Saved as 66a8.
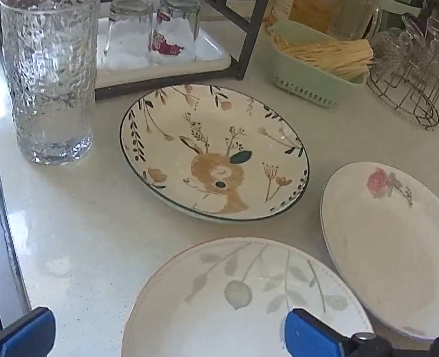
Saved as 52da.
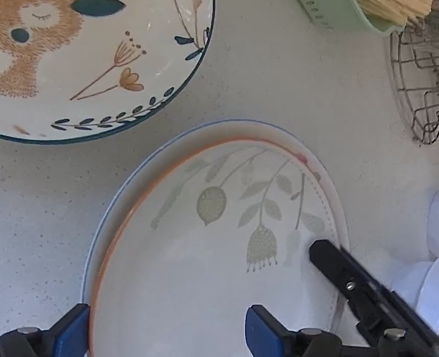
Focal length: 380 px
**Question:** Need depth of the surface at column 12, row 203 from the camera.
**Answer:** Roughly 0.169 metres.

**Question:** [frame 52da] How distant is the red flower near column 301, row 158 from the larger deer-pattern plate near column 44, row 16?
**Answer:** Roughly 0.168 metres.

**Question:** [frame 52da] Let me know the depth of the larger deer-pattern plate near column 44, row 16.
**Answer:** Roughly 0.173 metres.

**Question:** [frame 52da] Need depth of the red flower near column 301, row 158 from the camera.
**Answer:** Roughly 0.232 metres.

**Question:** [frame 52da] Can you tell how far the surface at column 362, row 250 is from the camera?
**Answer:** Roughly 0.350 metres.

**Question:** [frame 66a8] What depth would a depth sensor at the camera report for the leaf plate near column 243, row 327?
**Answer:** Roughly 0.269 metres.

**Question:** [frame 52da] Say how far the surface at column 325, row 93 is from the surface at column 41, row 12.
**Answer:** Roughly 0.231 metres.

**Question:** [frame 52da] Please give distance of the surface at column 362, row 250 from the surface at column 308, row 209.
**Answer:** Roughly 0.138 metres.

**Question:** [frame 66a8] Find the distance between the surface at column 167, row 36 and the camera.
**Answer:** Roughly 0.453 metres.

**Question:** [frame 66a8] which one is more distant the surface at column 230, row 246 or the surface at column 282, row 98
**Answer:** The surface at column 282, row 98.

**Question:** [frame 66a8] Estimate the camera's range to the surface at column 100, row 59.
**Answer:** Roughly 0.430 metres.

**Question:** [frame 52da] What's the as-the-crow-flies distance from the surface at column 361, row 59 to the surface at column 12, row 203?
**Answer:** Roughly 0.337 metres.

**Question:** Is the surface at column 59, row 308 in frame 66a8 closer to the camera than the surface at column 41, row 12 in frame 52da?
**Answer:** No.

